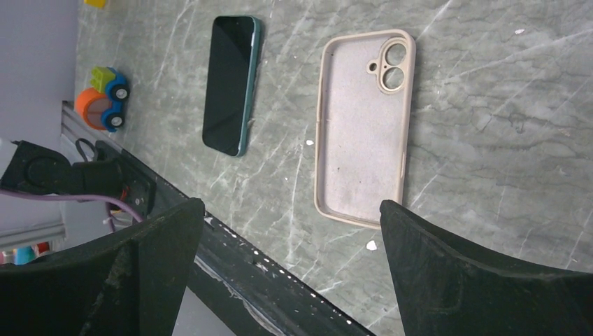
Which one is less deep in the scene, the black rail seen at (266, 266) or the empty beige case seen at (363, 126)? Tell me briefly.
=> Going with the empty beige case.
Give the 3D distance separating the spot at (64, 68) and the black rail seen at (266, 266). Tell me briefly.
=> Around 62.9cm, point to point.
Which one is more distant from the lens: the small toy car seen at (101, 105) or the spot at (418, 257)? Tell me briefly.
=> That would be the small toy car seen at (101, 105).
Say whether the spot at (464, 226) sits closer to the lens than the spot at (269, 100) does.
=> yes
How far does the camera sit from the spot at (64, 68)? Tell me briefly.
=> Maybe 62.7cm.
